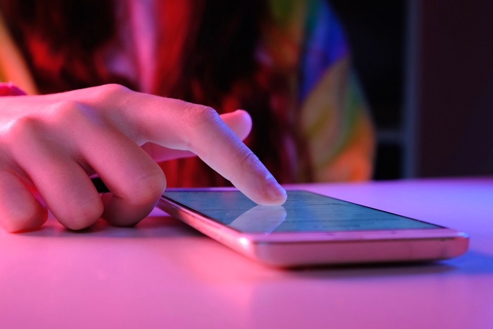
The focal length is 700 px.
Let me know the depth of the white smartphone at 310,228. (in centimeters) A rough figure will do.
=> 25cm
